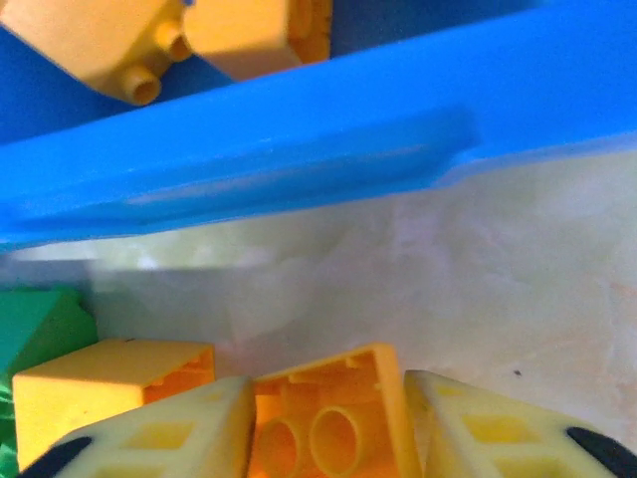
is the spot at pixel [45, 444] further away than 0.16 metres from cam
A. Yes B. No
B. No
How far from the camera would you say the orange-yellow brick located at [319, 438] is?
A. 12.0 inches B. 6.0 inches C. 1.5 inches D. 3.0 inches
D. 3.0 inches
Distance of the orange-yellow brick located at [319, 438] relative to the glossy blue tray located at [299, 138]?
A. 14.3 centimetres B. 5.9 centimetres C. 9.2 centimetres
B. 5.9 centimetres
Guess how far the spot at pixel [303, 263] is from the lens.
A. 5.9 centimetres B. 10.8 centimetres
B. 10.8 centimetres
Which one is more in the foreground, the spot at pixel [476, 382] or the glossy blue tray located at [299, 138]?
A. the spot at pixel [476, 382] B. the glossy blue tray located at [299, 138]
B. the glossy blue tray located at [299, 138]
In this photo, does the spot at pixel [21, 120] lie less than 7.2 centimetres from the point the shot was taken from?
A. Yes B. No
B. No
